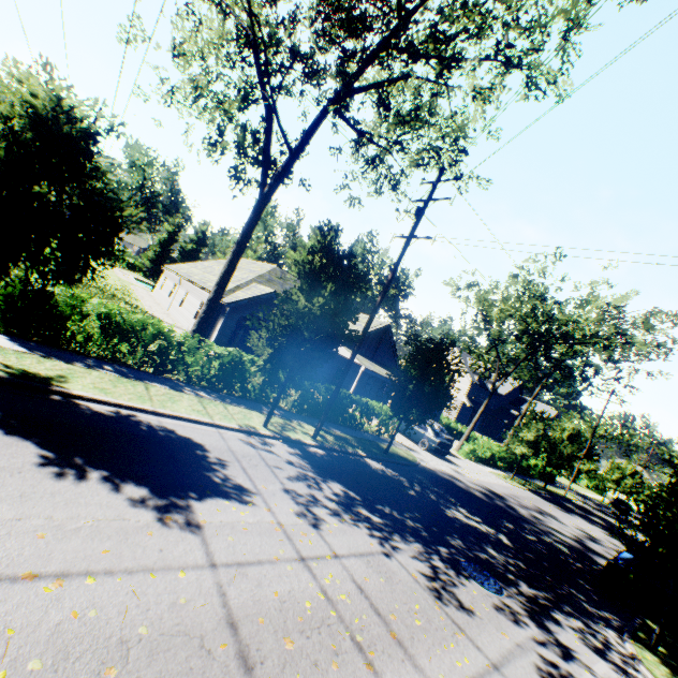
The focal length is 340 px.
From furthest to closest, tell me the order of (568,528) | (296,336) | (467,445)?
(467,445), (568,528), (296,336)

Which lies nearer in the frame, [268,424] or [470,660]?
[470,660]

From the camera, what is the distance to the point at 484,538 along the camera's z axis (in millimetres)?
11970

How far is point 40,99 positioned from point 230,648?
9.54 metres

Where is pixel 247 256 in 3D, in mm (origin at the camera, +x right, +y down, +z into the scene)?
(-18219, -16155, 68011)

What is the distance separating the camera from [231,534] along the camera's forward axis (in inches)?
239

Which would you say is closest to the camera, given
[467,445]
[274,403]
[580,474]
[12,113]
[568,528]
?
[12,113]

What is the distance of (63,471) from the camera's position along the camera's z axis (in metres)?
5.69

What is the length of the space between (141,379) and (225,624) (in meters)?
8.75

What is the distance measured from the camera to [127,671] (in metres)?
3.42

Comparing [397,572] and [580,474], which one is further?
[580,474]

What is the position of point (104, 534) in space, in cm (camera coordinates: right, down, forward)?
(-332, 278, 485)

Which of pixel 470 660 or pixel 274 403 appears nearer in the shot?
pixel 470 660

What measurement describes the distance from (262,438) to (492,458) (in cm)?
2603

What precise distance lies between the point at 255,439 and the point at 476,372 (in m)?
50.2

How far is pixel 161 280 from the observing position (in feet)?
125

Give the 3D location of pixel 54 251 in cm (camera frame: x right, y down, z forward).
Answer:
(-622, -190, 749)

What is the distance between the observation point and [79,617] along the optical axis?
3691mm

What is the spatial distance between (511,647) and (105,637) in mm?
7149

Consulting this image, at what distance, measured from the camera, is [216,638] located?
415 centimetres

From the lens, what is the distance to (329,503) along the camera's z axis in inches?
356

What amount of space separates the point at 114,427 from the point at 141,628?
5.00 meters

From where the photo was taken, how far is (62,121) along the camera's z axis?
721cm
